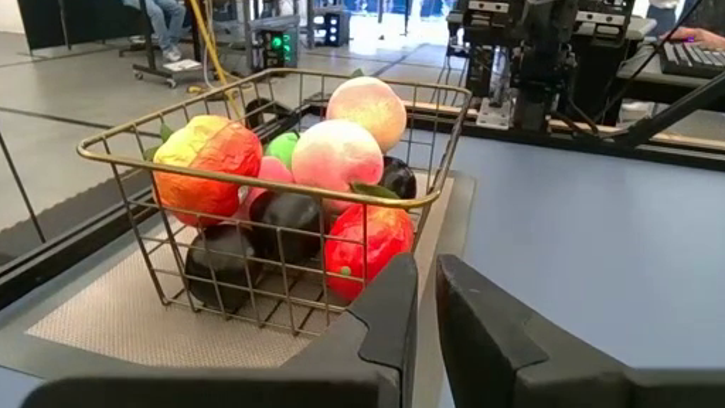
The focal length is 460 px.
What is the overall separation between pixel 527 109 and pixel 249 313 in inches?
21.82

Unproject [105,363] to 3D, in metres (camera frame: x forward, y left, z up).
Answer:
(0.297, 0.163, -0.101)

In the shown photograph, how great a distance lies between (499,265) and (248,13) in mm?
4520

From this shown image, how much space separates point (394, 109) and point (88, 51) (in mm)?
5752

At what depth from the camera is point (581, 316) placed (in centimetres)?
35.4

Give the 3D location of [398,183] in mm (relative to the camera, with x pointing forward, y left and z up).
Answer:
(444, -35, 20)

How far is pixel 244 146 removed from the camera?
13.33 inches

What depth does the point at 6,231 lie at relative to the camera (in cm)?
209.7

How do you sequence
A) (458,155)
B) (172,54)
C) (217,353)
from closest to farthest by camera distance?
(217,353)
(458,155)
(172,54)

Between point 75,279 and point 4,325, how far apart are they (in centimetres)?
5.6

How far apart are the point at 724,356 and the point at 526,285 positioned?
0.477 ft

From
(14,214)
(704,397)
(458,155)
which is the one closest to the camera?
(704,397)

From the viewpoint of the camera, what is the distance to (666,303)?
1.222ft

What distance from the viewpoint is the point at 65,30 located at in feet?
16.119

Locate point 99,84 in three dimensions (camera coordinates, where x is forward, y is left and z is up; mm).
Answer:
(4146, 2341, 1070)

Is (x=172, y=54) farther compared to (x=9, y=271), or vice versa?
(x=172, y=54)

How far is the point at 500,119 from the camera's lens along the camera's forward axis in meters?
0.753

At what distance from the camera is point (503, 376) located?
0.198 feet

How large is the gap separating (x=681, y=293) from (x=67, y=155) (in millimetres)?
3296

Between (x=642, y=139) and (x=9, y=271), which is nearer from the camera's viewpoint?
(x=9, y=271)

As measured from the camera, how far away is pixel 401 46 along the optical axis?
196.63 inches

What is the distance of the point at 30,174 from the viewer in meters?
2.629

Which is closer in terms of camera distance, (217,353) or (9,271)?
(217,353)
